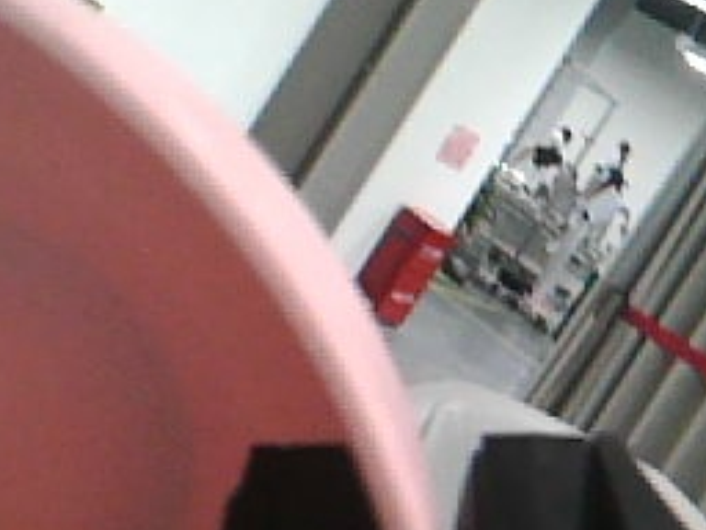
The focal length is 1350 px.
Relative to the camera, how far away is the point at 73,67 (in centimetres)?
9.9

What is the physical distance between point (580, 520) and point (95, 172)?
6.2cm

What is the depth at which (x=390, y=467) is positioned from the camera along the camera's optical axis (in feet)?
0.310

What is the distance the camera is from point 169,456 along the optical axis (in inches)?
5.93

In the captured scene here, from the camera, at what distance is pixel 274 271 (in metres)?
0.094

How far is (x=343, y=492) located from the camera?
0.105 metres

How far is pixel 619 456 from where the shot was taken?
0.106 m

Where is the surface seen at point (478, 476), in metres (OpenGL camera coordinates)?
(0.010, -0.016, -0.106)

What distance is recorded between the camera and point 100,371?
15.0 centimetres

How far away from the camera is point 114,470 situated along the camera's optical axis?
0.152 meters

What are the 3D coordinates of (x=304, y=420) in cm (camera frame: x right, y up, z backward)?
(-0.5, -1.6, -13.9)

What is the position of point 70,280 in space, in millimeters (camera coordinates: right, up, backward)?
(-30, -2, -148)

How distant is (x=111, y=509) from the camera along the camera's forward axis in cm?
15.3
